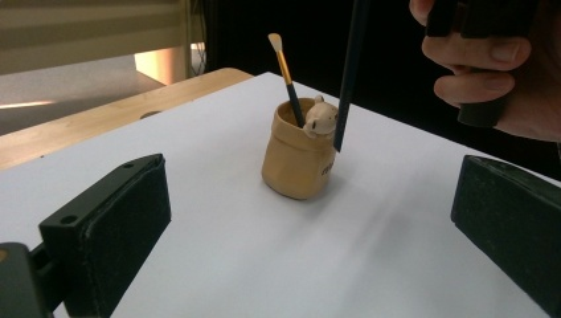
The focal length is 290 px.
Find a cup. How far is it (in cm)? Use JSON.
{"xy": [298, 160], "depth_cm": 26.3}
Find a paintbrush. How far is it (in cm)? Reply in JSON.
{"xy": [275, 39], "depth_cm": 29.1}
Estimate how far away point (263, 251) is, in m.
0.235
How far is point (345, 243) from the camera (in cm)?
25.3
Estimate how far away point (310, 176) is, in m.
0.272
